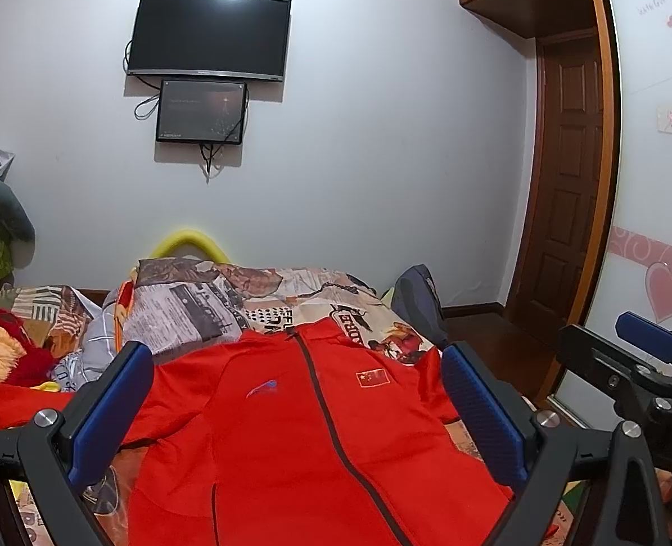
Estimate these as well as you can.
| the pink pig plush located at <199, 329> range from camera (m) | no pink pig plush visible |
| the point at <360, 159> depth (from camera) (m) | 1.68 |
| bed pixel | <296, 288> |
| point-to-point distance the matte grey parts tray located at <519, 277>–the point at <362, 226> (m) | no matte grey parts tray in view |
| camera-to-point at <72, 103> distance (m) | 1.10 |
